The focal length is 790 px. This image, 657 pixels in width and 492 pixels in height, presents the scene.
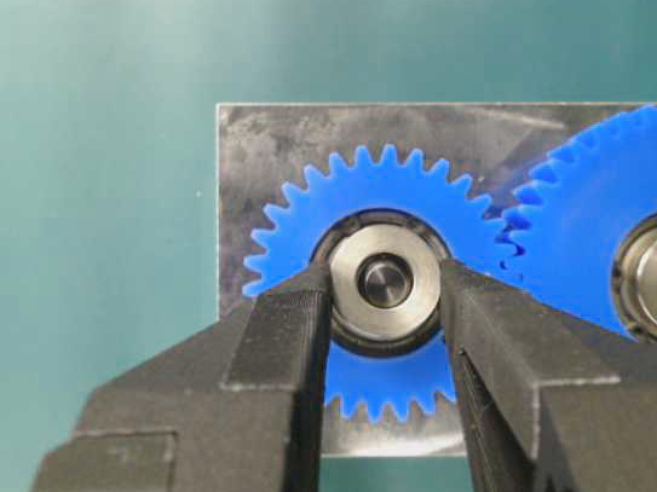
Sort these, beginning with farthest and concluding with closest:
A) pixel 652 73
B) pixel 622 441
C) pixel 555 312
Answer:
pixel 652 73 → pixel 555 312 → pixel 622 441

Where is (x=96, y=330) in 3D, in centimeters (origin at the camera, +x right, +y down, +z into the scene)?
(-7.2, 2.6, 24.6)

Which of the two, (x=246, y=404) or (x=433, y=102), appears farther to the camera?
(x=433, y=102)

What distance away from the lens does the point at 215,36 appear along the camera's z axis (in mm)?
248

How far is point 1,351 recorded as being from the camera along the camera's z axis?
247 millimetres

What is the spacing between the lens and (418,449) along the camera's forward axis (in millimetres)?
222

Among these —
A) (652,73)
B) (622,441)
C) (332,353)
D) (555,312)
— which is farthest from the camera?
(652,73)

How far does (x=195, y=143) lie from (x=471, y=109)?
0.09 meters

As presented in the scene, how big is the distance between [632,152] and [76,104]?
164 millimetres

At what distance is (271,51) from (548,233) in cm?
11.1

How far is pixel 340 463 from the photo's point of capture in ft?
0.80

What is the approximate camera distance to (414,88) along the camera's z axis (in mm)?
246

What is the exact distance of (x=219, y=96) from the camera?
0.811 feet

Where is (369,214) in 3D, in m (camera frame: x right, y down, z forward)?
(0.010, -0.007, 0.183)

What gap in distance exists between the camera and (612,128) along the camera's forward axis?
182mm

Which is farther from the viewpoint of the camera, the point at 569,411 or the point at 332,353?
the point at 332,353

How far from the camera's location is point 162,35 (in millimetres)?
248

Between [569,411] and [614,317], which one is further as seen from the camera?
[614,317]

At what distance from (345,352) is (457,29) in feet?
0.39

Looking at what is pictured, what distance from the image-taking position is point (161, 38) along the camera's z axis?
248 millimetres

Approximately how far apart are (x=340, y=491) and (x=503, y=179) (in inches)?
4.26

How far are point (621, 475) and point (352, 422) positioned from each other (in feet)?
0.49

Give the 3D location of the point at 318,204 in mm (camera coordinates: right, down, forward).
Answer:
(-2, -10, 182)
